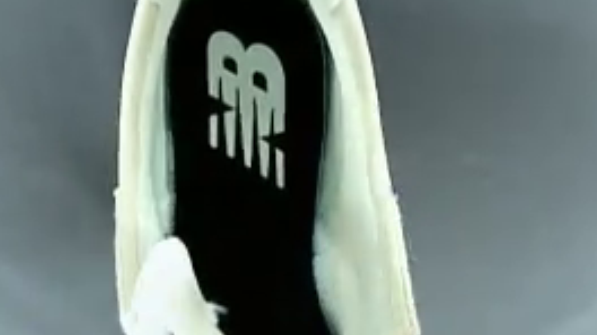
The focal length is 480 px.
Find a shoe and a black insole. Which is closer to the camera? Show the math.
Shoe: pixel (267, 306), depth: about 19.8 cm
Black insole: pixel (247, 62), depth: about 17.3 cm
Comparison: 17.3 < 19.8
Closer to the camera: black insole
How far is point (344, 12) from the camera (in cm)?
11.4
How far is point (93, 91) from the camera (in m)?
0.21
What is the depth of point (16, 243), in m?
0.23
